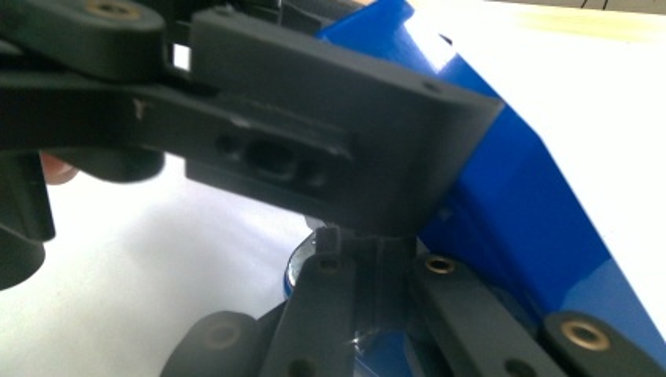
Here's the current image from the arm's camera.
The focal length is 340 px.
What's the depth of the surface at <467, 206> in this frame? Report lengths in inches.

Depth: 3.0in.

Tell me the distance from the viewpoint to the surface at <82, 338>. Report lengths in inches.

I'd estimate 5.8in.

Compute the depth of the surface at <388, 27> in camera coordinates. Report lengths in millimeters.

It's 72mm away.

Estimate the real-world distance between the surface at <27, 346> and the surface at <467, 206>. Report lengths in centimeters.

Around 19.1cm.

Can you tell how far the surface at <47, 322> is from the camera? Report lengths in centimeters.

The depth is 15.6cm.

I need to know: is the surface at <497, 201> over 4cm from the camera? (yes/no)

Yes

